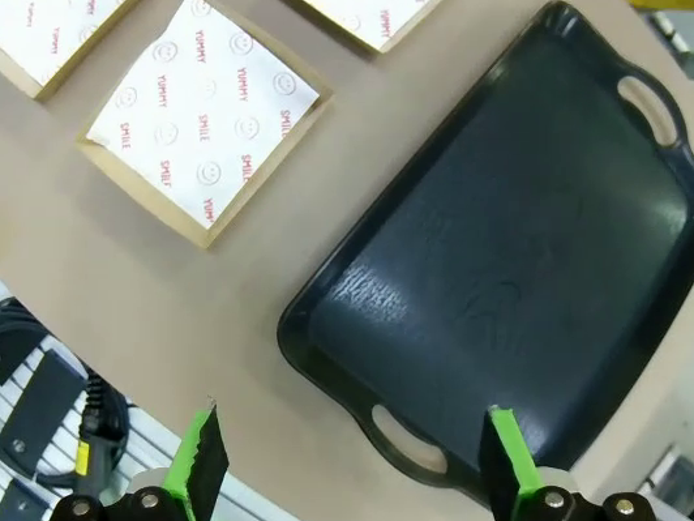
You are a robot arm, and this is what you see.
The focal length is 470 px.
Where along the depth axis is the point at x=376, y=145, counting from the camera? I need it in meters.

about 0.355 meters

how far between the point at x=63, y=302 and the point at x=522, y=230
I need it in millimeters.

about 370 millimeters

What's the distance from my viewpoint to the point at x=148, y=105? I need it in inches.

about 12.8 inches

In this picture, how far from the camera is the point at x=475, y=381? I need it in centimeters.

about 36.9 centimeters

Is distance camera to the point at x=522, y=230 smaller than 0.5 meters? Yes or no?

yes

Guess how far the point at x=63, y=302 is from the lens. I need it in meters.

about 0.321 meters

